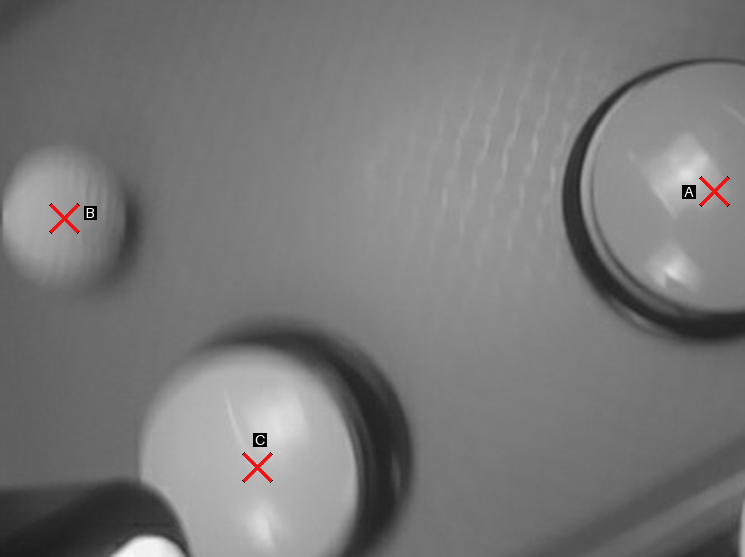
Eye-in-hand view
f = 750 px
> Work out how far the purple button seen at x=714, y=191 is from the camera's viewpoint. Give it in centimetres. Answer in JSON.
{"answer_cm": 21.1}
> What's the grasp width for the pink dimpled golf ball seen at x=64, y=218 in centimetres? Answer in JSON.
{"answer_cm": 4.0}
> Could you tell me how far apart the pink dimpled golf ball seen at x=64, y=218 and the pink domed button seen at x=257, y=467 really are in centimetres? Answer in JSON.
{"answer_cm": 11.1}
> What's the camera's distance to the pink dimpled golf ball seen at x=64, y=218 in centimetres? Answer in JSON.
{"answer_cm": 25.1}
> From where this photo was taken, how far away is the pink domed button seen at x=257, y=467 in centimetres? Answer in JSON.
{"answer_cm": 22.0}
